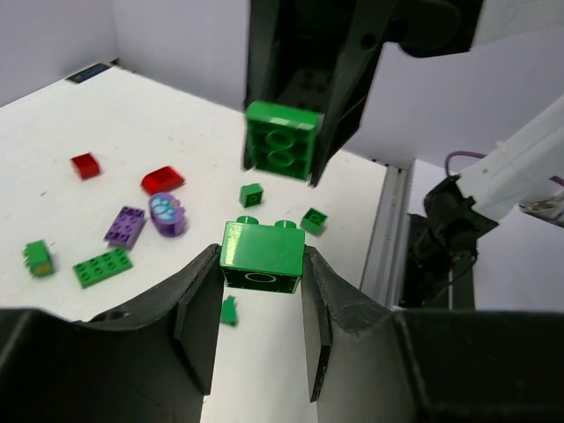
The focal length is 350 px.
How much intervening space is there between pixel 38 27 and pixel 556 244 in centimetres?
105.4

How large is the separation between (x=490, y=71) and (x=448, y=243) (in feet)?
1.16

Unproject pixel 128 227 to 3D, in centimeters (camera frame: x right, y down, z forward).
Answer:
(-20.1, 1.8, 47.2)

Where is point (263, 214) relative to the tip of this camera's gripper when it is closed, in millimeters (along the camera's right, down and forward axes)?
(-13, -17, 415)

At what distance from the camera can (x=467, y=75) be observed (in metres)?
0.62

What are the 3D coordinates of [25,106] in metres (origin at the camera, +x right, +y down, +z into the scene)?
(-0.465, -0.202, 0.635)

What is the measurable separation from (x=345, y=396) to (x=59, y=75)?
2.834 ft

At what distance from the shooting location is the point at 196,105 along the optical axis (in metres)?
0.75

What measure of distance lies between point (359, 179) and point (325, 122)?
51.2 centimetres

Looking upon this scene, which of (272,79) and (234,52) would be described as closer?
(272,79)

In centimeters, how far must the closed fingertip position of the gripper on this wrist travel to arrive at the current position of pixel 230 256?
2.2

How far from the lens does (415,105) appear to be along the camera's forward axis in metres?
0.68

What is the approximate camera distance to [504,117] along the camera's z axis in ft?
2.10

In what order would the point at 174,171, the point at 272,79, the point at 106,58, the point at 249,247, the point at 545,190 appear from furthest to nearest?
the point at 106,58 > the point at 545,190 > the point at 174,171 > the point at 272,79 > the point at 249,247

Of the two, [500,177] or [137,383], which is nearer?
[137,383]

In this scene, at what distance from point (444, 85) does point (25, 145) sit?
29.34 inches

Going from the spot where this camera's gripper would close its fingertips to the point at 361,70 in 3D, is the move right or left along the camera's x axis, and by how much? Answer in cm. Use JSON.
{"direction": "right", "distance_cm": 5.2}

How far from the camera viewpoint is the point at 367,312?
0.08 m

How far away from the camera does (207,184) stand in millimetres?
588

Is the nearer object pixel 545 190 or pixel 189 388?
pixel 189 388

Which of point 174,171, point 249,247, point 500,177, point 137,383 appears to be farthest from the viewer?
point 174,171

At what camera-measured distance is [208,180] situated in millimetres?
595

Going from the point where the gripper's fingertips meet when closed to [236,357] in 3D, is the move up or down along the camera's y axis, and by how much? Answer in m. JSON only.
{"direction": "down", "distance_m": 0.149}

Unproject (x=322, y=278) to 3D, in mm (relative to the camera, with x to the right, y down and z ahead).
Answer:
(14, 19, 103)

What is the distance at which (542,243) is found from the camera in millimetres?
647

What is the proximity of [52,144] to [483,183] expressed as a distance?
656 mm

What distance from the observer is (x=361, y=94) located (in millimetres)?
218
